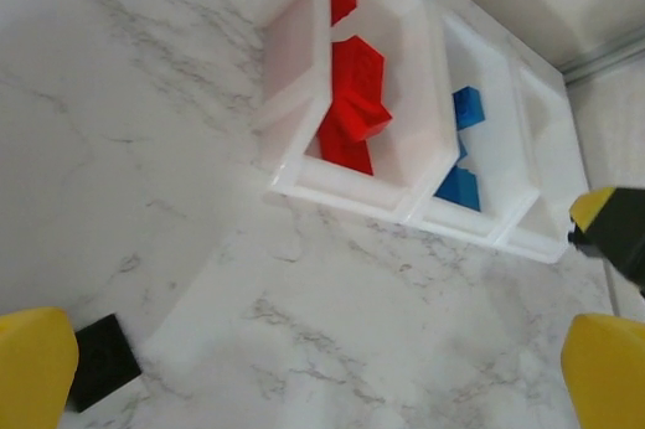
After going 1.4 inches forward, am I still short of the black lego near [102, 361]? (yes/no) yes
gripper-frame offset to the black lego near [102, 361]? The gripper should go 9.8 centimetres to the left, 10.4 centimetres down and 8.0 centimetres forward.
